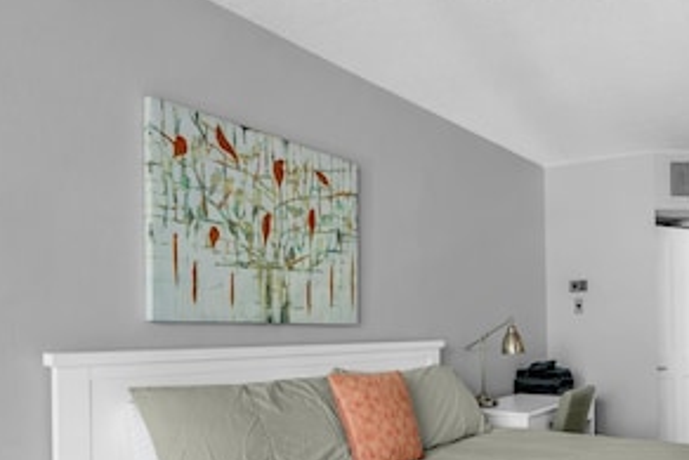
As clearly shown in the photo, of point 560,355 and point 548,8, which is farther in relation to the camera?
point 560,355

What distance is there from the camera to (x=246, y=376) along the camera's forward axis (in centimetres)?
263

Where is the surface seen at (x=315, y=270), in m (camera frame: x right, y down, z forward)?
(-0.11, 0.19, 3.04)

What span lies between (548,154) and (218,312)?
9.92ft

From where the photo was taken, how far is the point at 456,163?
408 centimetres

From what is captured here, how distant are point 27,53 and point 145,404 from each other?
3.63 ft

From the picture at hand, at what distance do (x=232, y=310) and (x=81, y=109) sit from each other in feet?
2.71

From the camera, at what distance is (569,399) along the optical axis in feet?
11.4

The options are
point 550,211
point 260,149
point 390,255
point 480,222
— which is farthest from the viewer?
point 550,211

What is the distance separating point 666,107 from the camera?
12.3 feet

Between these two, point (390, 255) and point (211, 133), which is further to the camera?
point (390, 255)

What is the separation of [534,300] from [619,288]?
624 millimetres

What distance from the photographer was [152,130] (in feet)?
8.36

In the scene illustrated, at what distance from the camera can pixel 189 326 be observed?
2586mm

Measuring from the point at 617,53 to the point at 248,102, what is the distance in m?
1.67

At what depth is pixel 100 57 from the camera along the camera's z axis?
2502 mm

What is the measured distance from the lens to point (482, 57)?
323 centimetres

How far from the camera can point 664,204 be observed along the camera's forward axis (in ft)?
15.1

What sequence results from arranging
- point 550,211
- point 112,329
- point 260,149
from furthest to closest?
point 550,211 → point 260,149 → point 112,329

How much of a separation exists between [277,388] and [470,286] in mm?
1897

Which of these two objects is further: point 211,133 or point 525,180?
point 525,180

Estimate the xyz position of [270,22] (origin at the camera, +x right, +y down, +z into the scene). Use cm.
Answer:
(-26, -82, 301)

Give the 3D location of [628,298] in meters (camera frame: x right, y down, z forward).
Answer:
(2.05, 0.48, 4.55)
